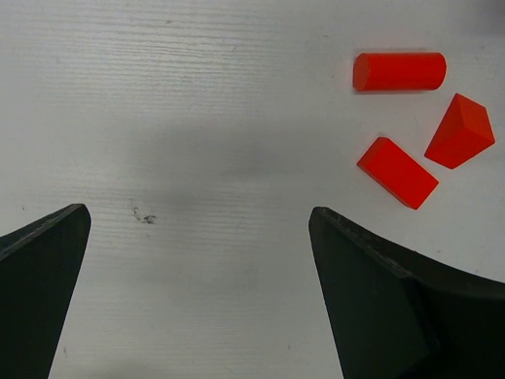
The cylinder is approximately 24 millimetres in width.
As the crow flies, the cylinder at (399, 72) to the small wedge-like block at (397, 171) is 66 millimetres.
To grasp the small wedge-like block, the gripper must open about 26 millimetres.
The distance from the camera to the cylinder is 231 millimetres.
The true length of the small wedge-like block, not its pixel size, is 52 millimetres.
